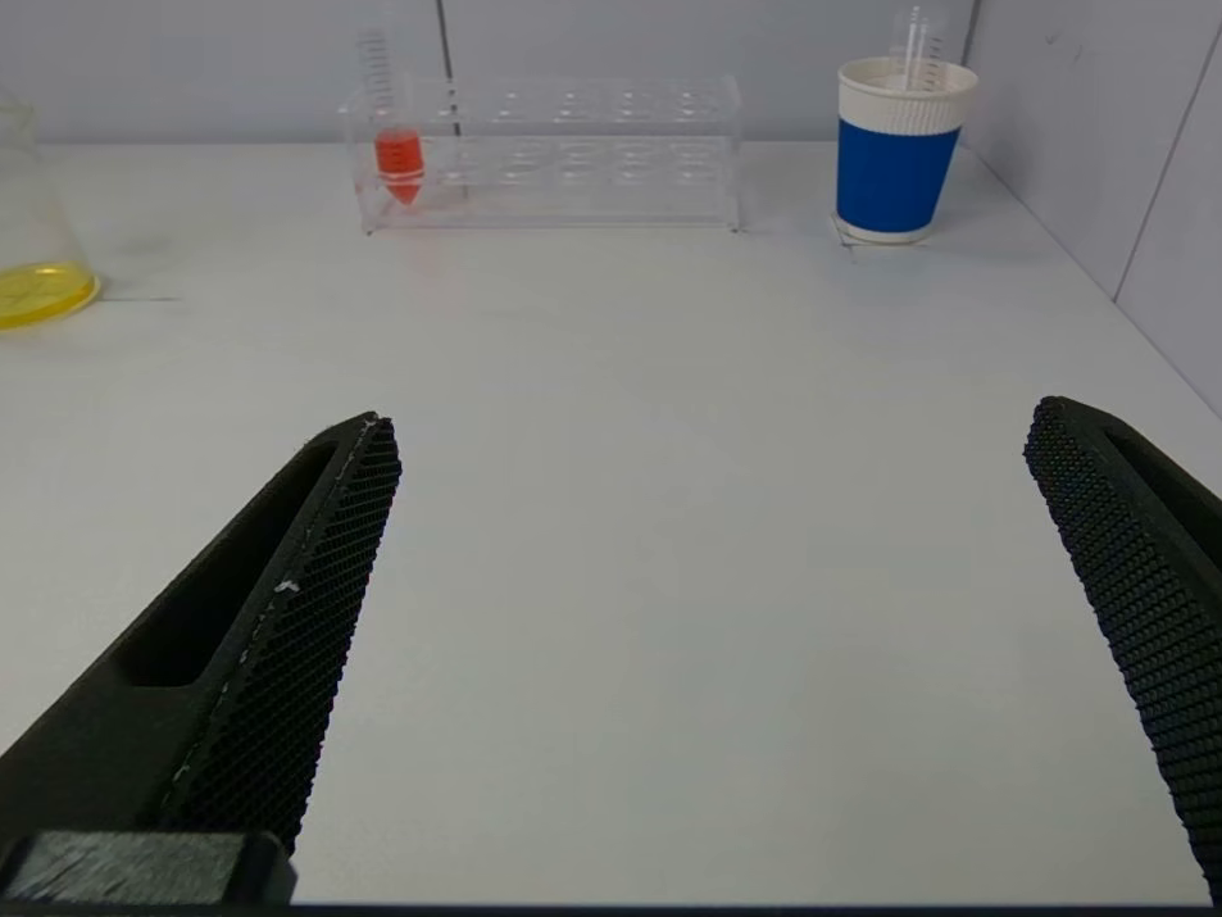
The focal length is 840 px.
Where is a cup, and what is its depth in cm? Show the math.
Pixel: (902, 123)
Endpoints: (905, 243), (908, 91)
Span in the image = sqrt((908 - 905)**2 + (243 - 91)**2) = 152 px
True span ~ 8.8 cm
Depth = focal length * true span / span in the image = 840 * 8.8 / 152 = 48.6 cm
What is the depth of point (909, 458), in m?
0.346
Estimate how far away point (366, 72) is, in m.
0.602
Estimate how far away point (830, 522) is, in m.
0.316
